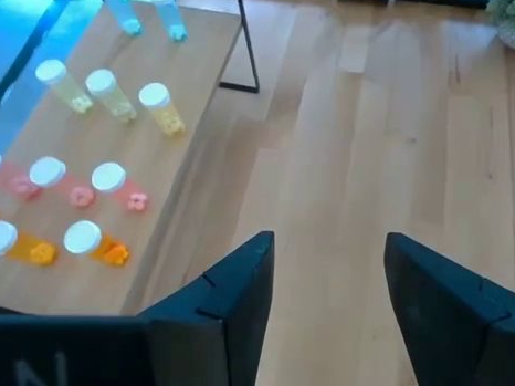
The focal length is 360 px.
How much distance separates the camera from the small red-pink bottle seen at [112, 183]? No need to be exact.

12in

State whether the small red-pink bottle seen at [112, 183] appears left or right of the gripper.

left

